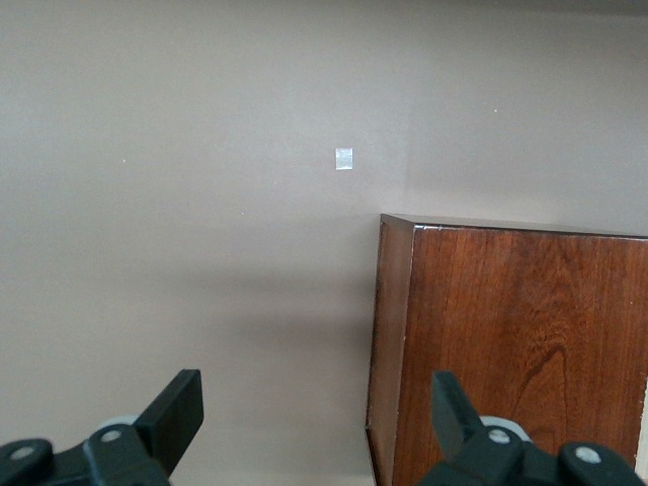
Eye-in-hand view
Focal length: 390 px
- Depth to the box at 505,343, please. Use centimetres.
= 38.5
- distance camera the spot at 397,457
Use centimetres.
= 39.6
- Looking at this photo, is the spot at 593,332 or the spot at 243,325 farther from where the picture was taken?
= spot at 243,325
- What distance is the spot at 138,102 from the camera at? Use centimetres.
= 54.9
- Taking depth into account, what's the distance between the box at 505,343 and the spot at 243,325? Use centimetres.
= 36.8
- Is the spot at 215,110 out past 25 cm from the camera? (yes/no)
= yes
